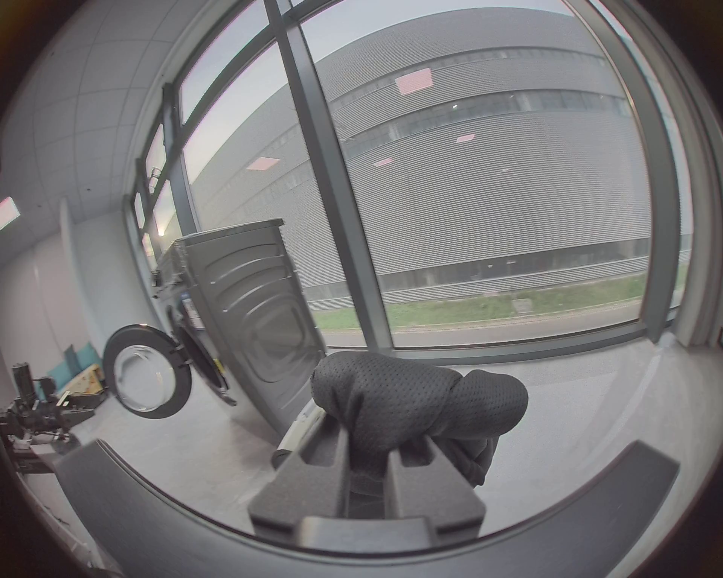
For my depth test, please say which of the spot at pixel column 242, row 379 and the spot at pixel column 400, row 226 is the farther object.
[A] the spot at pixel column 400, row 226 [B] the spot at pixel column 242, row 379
A
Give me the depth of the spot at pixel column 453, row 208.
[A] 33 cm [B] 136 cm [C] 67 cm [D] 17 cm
C
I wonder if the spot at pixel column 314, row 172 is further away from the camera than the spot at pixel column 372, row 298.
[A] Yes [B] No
B
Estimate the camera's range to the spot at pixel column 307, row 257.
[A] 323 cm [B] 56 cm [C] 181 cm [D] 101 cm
D
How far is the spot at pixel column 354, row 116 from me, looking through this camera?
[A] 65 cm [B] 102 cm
A
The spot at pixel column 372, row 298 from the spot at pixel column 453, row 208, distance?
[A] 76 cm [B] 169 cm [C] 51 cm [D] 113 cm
C
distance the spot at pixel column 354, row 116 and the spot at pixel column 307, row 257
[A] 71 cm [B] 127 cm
A
